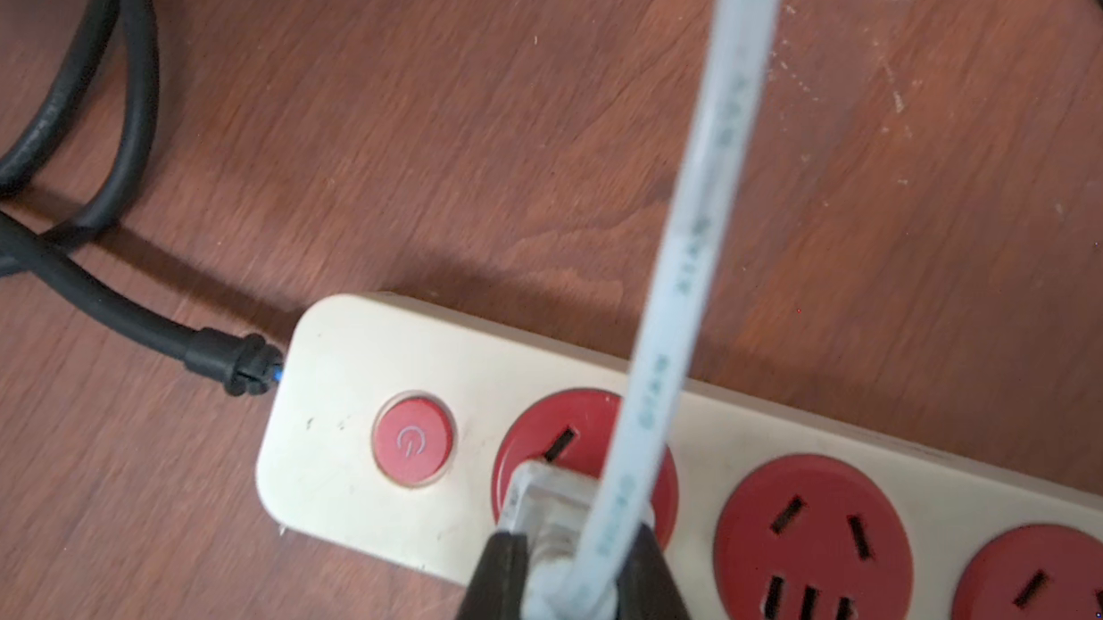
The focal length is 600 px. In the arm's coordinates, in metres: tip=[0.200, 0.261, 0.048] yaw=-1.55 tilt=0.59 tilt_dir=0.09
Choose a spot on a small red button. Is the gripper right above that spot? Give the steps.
Small red button: at (411, 440)
Going straight down, the gripper lands at: (587, 484)
Gap right in the image ~ -0.034 m
Gap up in the image ~ 0.014 m
Image right, in the arm's axes = (cos(yaw), sin(yaw)) = (cos(-1.55), sin(-1.55)) = (0.021, -1.000)
Image up, in the arm's axes = (-sin(yaw), cos(yaw)) = (1.000, 0.021)
Move = gap right * image right + gap up * image up = -0.034 * (0.021, -1.000) + 0.014 * (1.000, 0.021) = (0.013, 0.034) m
Target = tip + move = (0.200, 0.261) + (0.013, 0.034) = (0.213, 0.295) m
Length of the move = sqrt(0.013**2 + 0.034**2) = 0.036 m
Lined up (within 0.02 m)? 0.036 >= 0.02, so no
